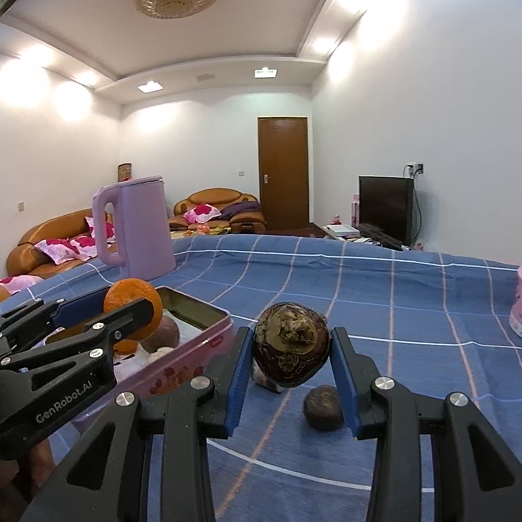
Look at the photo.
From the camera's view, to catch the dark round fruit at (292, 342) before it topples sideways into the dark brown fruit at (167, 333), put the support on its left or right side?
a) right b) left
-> b
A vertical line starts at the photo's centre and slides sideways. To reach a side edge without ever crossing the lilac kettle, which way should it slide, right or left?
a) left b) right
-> b
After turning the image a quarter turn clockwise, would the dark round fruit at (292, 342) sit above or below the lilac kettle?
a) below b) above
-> a
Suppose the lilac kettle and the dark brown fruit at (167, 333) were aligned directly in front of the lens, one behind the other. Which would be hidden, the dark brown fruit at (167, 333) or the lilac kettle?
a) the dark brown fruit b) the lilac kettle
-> b
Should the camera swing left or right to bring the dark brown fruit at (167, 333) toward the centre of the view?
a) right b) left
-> b
